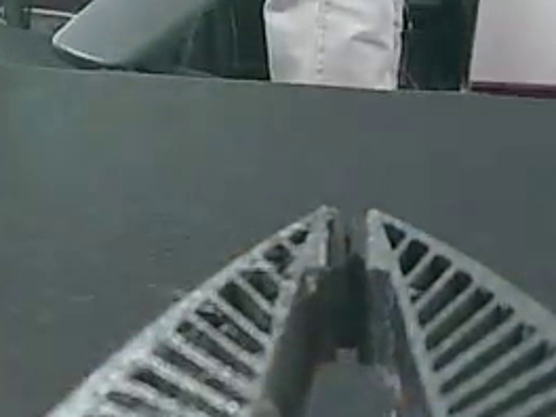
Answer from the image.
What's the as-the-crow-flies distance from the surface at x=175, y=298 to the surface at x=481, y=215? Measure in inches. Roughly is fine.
About 5 in, straight-line.
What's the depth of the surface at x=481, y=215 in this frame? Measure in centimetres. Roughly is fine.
Depth: 38 cm.
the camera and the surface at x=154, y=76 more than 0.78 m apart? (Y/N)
N
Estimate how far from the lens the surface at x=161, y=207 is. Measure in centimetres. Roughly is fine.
About 39 cm.
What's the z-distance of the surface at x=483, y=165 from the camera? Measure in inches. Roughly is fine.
It's roughly 16 in from the lens.
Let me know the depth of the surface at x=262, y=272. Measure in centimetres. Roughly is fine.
11 cm.
